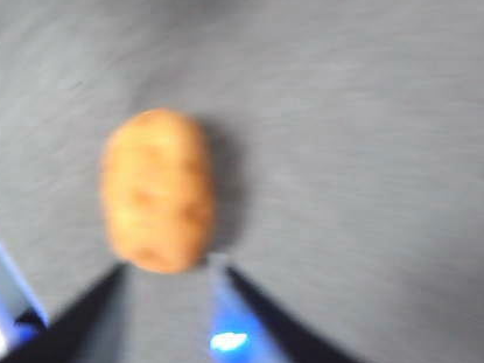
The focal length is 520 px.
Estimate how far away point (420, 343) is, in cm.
27.8
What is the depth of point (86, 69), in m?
0.374
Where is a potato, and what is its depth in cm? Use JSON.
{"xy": [158, 183], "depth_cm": 28.5}
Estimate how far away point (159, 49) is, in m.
0.363
